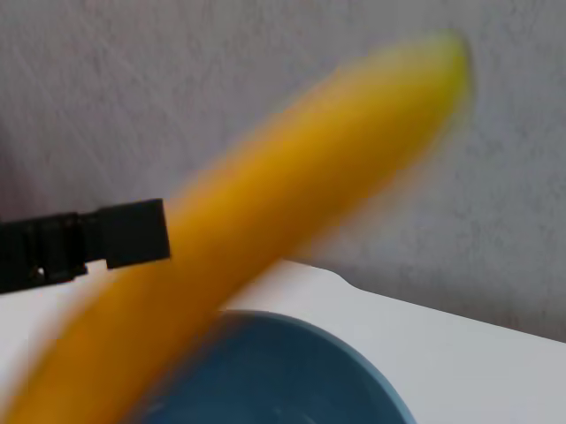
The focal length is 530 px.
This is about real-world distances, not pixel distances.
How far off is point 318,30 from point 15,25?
0.535 meters

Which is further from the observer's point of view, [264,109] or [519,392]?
[264,109]

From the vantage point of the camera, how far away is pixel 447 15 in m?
0.477

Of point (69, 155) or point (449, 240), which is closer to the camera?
point (449, 240)

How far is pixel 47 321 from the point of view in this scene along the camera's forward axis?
1.986 ft

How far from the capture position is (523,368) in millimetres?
477

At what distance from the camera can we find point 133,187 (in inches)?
32.61

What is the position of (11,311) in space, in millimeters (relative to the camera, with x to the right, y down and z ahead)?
(-324, 114, 630)

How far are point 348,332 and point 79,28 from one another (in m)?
0.556

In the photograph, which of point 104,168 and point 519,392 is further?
point 104,168

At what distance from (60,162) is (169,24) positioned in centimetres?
37.6

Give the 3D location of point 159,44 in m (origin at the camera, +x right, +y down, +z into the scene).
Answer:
(-0.163, -0.213, 0.680)

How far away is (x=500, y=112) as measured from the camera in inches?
19.06

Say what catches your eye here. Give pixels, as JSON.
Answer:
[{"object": "blurred banana", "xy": [292, 213]}, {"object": "bowl", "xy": [283, 372]}]

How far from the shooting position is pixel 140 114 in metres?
0.754

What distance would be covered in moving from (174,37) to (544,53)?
420 millimetres

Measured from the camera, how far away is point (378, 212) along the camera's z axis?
59.6 cm

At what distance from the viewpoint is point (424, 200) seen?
1.831 feet
